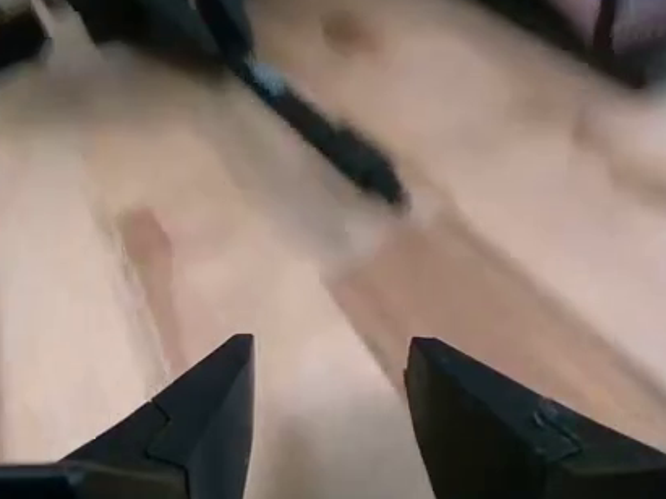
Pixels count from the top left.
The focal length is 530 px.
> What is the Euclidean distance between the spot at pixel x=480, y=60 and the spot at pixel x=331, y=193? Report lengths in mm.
My estimate is 73mm.
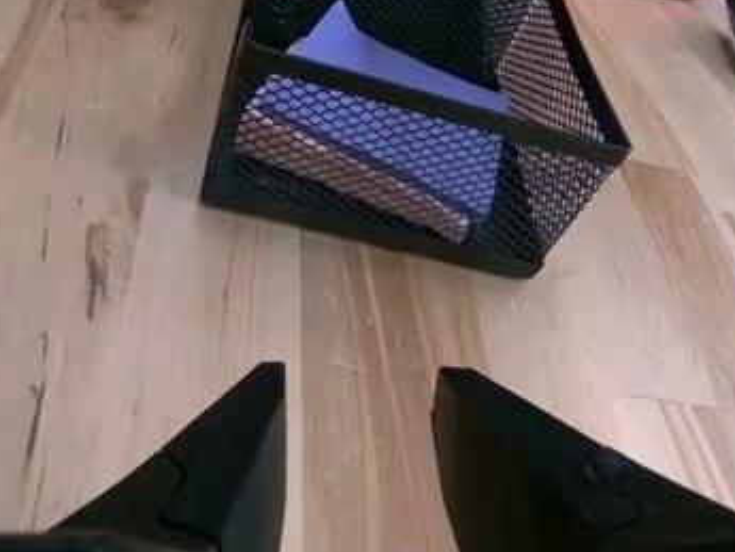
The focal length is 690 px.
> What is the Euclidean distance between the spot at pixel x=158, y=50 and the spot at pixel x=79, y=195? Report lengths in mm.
My estimate is 79mm.
